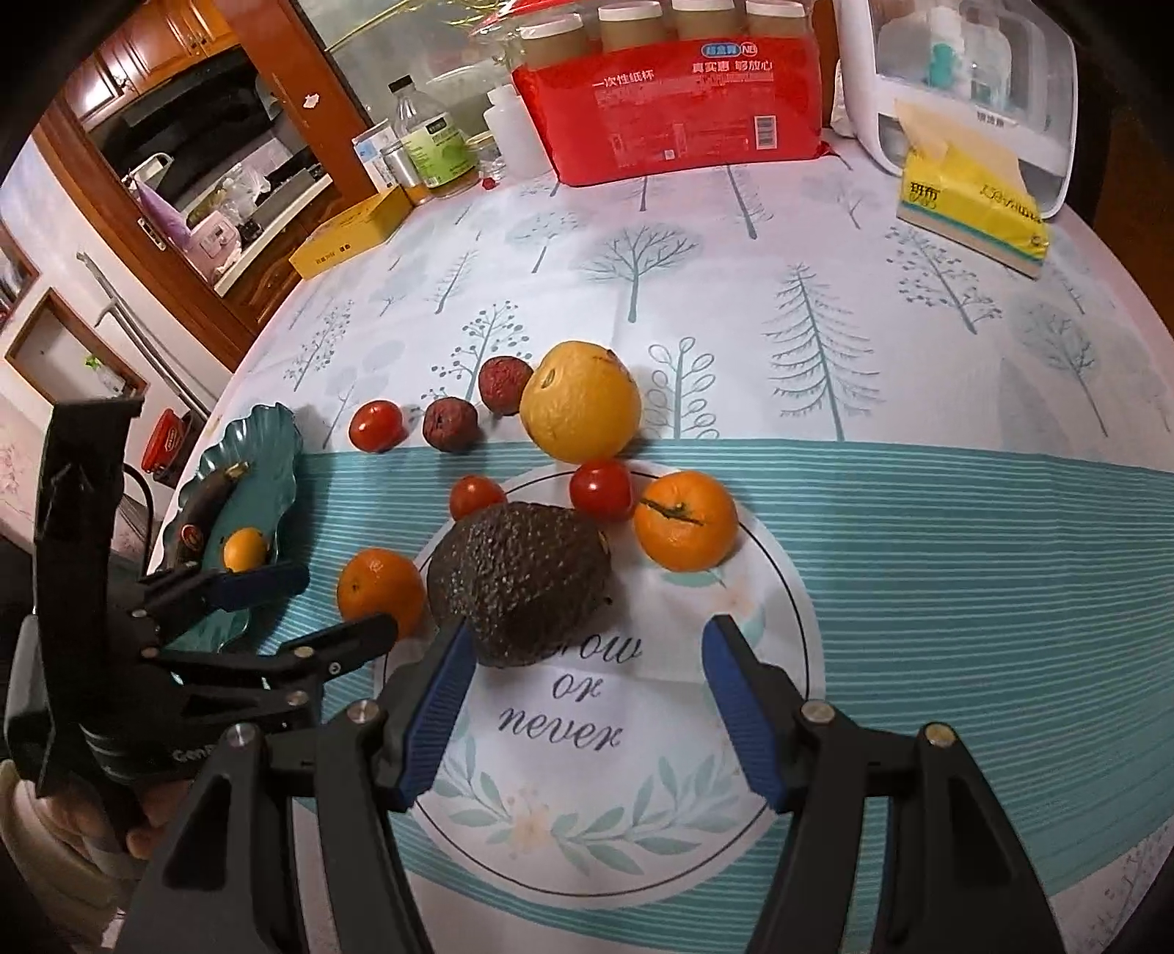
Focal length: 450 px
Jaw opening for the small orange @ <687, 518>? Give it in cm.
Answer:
approx. 4 cm
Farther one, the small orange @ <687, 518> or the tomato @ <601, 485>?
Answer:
the tomato
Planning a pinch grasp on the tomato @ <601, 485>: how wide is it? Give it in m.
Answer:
approx. 0.03 m
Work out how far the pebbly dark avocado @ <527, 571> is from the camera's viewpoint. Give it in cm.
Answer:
approx. 14 cm
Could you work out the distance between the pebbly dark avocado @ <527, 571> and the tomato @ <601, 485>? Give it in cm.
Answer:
approx. 6 cm
